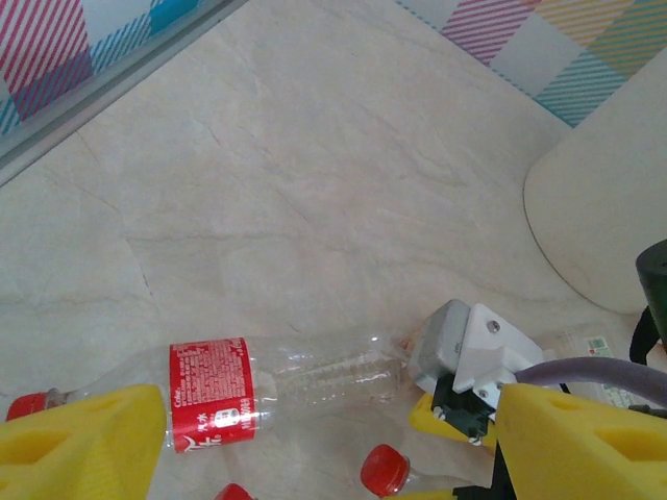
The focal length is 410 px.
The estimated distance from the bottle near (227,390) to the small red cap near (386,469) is 5 inches.
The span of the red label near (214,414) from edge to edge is 2 inches.
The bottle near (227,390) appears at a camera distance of 9 inches.
